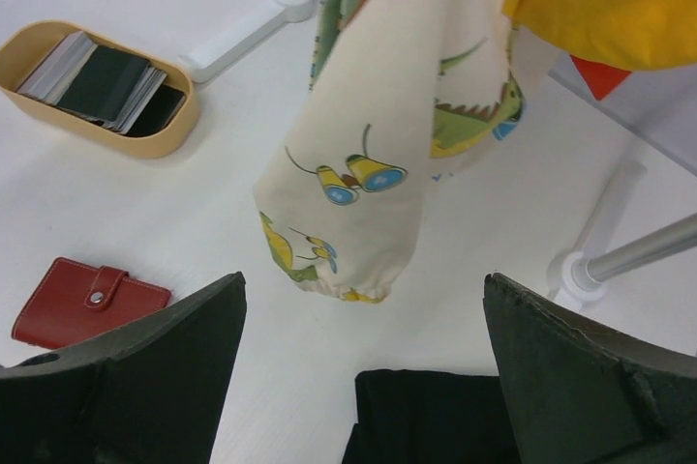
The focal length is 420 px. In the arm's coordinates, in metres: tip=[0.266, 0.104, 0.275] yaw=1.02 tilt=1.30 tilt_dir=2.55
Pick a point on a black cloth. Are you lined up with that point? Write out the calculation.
Black cloth: at (434, 420)
Spot straight below the gripper: (321, 363)
Gap right in the image ≈ 0.098 m
Gap up in the image ≈ -0.049 m
Image right, in the arm's axes = (cos(yaw), sin(yaw)) = (cos(1.02), sin(1.02)) = (0.523, 0.852)
Image up, in the arm's axes = (-sin(yaw), cos(yaw)) = (-0.852, 0.523)
Move = gap right · image right + gap up · image up = 0.098 · (0.523, 0.852) + (-0.049) · (-0.852, 0.523) = (0.093, 0.058) m
Goal = tip + move = (0.266, 0.104) + (0.093, 0.058) = (0.359, 0.162) m
Length of the move = √(0.093² + 0.058²) = 0.110 m
Lined up (within 0.02 m)? 0.110 ≥ 0.02, so no
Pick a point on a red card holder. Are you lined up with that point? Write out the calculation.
Red card holder: at (88, 299)
Spot straight below the gripper: (321, 363)
Gap right in the image ≈ -0.206 m
Gap up in the image ≈ 0.046 m
Image right, in the arm's axes = (cos(yaw), sin(yaw)) = (cos(1.02), sin(1.02)) = (0.523, 0.852)
Image up, in the arm's axes = (-sin(yaw), cos(yaw)) = (-0.852, 0.523)
Move = gap right · image right + gap up · image up = -0.206 · (0.523, 0.852) + 0.046 · (-0.852, 0.523) = (-0.147, -0.151) m
Goal = tip + move = (0.266, 0.104) + (-0.147, -0.151) = (0.119, -0.047) m
Length of the move = √((-0.147)² + (-0.151)²) = 0.211 m
Lined up (within 0.02 m)? 0.211 ≥ 0.02, so no
